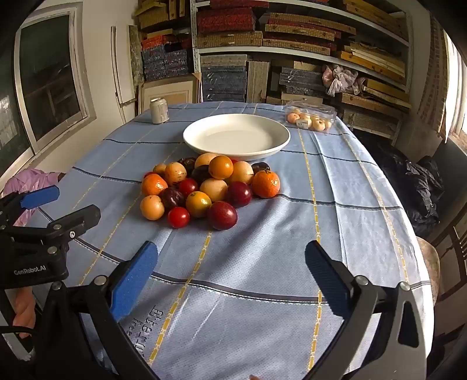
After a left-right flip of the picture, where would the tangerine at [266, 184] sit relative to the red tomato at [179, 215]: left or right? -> Left.
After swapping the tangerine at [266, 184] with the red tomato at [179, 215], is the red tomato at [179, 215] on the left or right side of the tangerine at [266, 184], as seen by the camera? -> Right.
